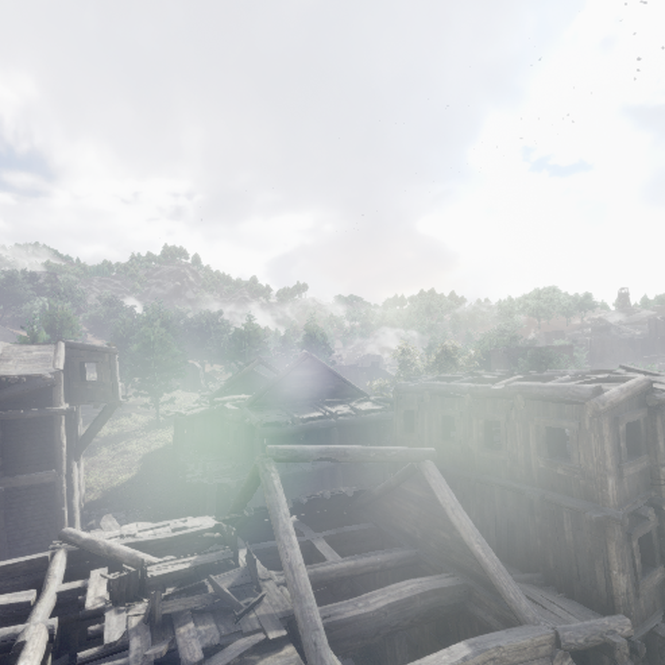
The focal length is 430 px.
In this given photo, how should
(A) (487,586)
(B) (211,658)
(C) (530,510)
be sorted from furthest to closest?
(C) (530,510) → (A) (487,586) → (B) (211,658)

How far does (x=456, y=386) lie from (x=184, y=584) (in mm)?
10182

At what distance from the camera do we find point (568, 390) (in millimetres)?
11202

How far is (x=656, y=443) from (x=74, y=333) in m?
43.5

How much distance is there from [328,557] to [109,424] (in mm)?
35478

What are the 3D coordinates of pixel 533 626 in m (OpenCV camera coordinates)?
(4.09, 6.00, 8.52)

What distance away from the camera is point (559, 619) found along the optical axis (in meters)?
9.25

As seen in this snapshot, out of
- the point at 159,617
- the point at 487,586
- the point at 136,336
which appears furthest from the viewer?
the point at 136,336

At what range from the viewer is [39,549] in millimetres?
20239

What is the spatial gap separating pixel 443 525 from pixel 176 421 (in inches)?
925

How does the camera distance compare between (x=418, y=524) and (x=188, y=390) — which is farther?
(x=188, y=390)

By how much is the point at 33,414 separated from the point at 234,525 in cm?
1067

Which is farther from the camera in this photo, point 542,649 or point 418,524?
point 418,524

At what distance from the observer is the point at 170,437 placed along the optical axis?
36.5m

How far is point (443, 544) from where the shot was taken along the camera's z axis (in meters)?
11.5

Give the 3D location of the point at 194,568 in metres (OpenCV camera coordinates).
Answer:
(-3.51, 6.10, 11.13)

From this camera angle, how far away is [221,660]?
7757 mm

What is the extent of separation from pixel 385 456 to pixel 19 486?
15.9m

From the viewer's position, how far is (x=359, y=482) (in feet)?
89.9

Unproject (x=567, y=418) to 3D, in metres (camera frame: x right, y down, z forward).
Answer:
(6.27, 2.34, 11.24)

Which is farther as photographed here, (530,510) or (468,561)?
(530,510)

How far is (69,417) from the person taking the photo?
21248 millimetres

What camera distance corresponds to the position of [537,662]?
8077 mm
